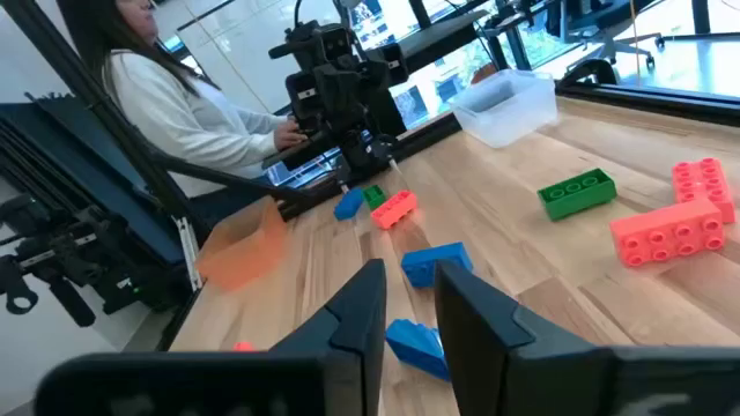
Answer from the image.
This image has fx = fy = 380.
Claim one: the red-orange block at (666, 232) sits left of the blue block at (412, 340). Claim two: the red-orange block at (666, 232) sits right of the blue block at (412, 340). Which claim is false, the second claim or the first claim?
the first claim
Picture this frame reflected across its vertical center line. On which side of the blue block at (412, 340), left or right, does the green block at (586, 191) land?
left
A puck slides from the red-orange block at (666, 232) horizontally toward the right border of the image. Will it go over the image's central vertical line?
no
